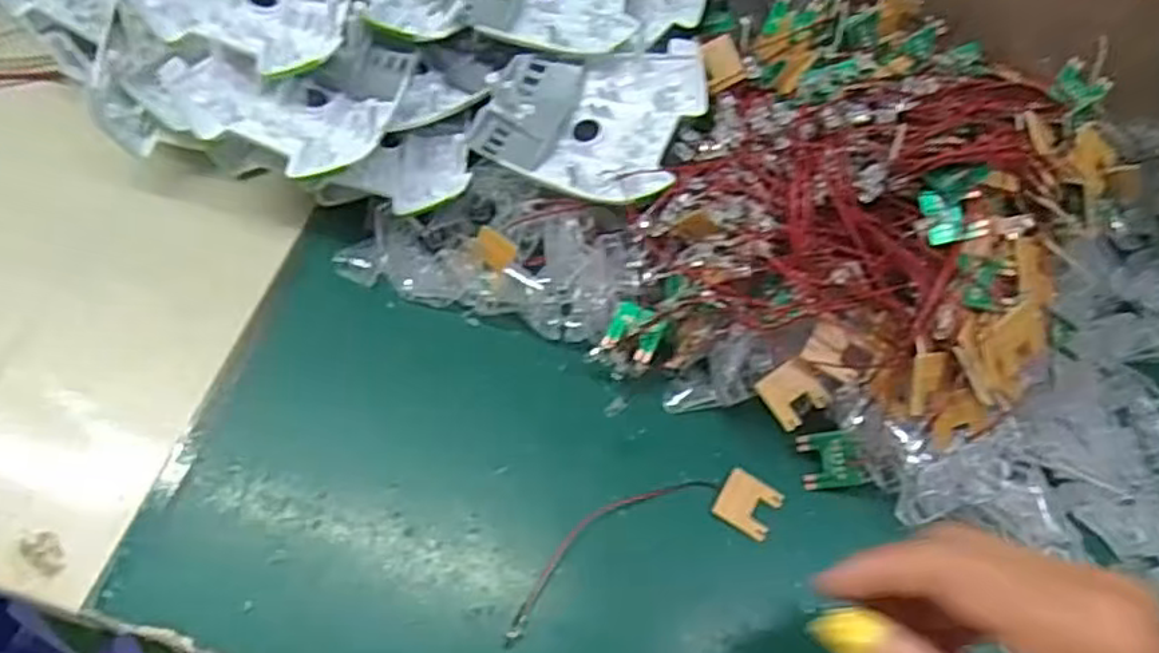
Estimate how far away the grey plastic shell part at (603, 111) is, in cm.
41.9
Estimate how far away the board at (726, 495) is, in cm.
37.0
